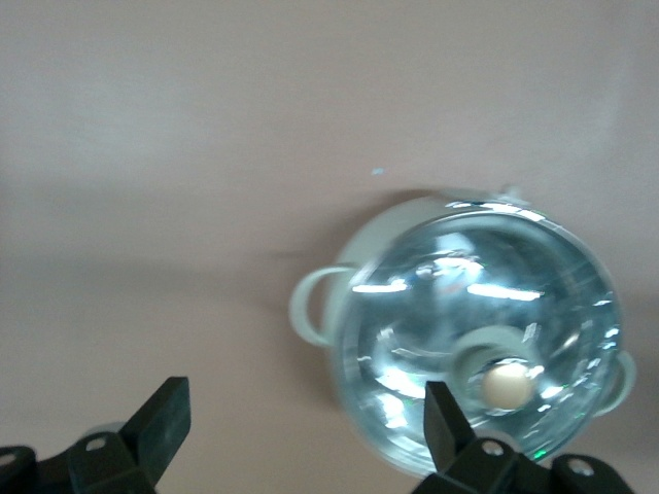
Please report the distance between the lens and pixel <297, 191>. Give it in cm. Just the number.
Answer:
43.3
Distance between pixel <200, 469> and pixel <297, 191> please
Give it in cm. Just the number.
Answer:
36.5
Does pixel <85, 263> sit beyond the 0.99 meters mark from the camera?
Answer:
No
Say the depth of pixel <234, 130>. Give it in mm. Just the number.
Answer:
418
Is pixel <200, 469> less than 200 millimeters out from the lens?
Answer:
No
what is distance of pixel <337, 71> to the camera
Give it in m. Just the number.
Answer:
0.411
